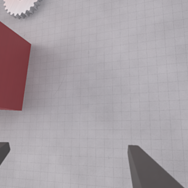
Prompt: Let me know the depth of the gear at (26, 3). In cm, please.
Response: In camera coordinates, the gear at (26, 3) has a depth of 22.7 centimeters.

Prompt: How far back from the lens is the spot at (61, 110) (cm)?
Response: The camera is separated from the spot at (61, 110) by 18.5 centimeters.

Prompt: Can you tell if the spot at (158, 121) is more than 6.8 centimeters away from the camera?
Response: yes

Prompt: From where the camera sits, does the spot at (42, 85) lie nearer than the spot at (107, 186)?
Response: no

